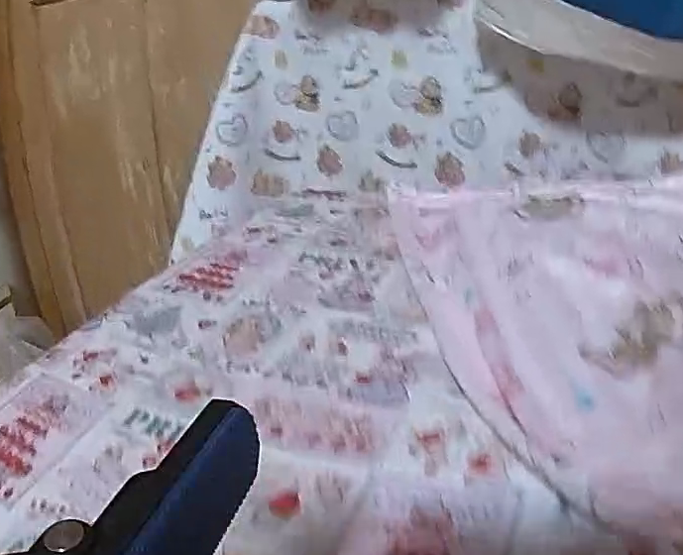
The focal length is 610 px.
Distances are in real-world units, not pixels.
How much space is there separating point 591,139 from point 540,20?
0.438 feet

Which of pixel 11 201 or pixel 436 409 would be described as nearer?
pixel 436 409

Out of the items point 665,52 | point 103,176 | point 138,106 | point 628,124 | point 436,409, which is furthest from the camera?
point 103,176

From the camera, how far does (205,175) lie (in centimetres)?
59.7

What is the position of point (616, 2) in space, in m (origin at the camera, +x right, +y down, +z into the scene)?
(0.181, -0.191, 0.356)

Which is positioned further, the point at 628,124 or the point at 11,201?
the point at 11,201

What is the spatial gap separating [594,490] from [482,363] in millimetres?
85

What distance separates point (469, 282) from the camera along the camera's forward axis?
0.318 metres

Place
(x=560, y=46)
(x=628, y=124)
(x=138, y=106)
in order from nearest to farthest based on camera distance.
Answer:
1. (x=560, y=46)
2. (x=628, y=124)
3. (x=138, y=106)

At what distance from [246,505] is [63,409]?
107 mm

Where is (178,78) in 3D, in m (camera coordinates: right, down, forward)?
(-0.261, -0.290, 0.877)

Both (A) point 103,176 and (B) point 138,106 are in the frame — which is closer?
(B) point 138,106

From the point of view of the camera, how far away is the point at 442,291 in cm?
31.3

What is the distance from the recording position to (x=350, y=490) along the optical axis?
19.8 cm

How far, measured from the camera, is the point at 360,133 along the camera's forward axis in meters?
0.585

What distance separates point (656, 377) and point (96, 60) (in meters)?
0.987

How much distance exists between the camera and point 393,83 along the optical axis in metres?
0.548

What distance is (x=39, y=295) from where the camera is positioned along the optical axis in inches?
48.22

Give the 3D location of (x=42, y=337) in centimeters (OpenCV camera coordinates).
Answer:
(-58.4, 12.0, 106.9)

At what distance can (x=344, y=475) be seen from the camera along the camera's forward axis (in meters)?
0.205

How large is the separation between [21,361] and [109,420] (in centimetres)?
91.5

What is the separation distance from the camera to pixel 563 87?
1.575ft

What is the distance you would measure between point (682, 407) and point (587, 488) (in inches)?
2.34
